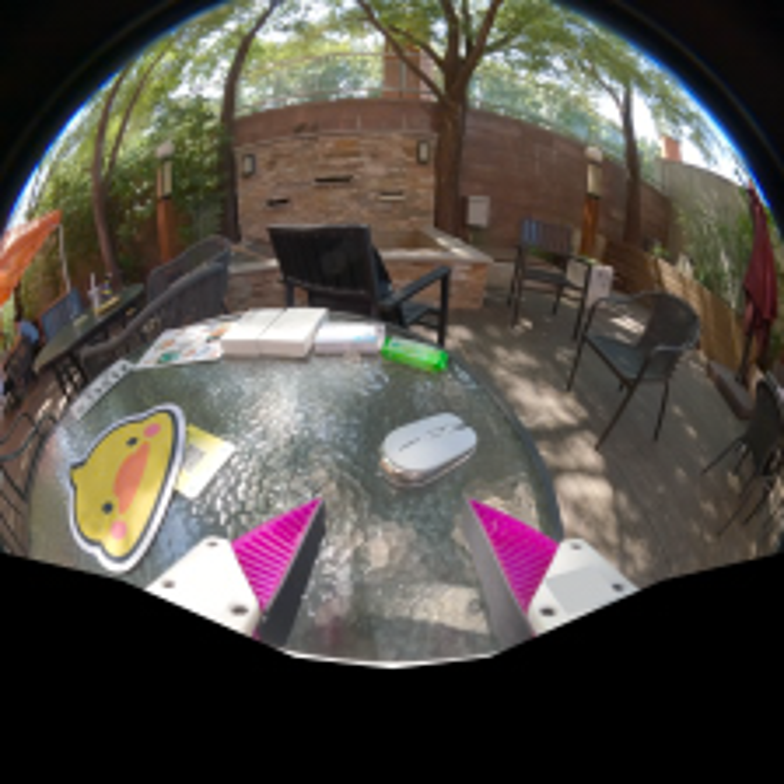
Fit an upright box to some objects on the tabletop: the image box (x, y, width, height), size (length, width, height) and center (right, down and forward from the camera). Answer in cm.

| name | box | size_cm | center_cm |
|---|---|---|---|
| white computer mouse | [382, 413, 94, 70] | [9.5, 5.5, 2.4] | [3.5, 5.5, 28.5] |

